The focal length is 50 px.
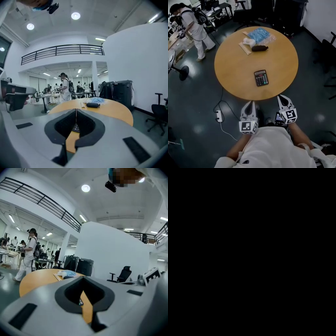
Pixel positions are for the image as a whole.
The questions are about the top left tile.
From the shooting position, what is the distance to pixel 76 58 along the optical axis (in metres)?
2.411

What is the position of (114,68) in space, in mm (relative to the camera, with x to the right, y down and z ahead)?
(1490, -727, 2187)

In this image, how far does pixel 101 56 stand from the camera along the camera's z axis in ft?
8.939

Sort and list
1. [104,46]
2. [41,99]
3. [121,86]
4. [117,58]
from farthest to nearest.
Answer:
[41,99] > [104,46] > [117,58] > [121,86]

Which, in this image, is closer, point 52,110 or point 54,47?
point 52,110

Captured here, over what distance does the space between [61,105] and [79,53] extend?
2.864 metres

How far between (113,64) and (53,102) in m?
4.392

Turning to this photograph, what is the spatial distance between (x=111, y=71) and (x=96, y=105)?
2.467 metres

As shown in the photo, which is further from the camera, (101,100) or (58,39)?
(58,39)

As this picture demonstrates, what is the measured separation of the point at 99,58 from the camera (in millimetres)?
2695

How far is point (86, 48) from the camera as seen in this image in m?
2.682

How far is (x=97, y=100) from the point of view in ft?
2.481

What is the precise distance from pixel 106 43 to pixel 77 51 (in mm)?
1800

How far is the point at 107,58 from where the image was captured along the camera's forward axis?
257.0 centimetres

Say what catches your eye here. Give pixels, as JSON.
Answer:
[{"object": "calculator", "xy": [76, 127]}]

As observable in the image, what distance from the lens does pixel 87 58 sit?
99.68 inches

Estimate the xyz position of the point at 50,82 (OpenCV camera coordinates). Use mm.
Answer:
(-3302, -151, 4281)

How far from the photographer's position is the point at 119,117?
0.332m
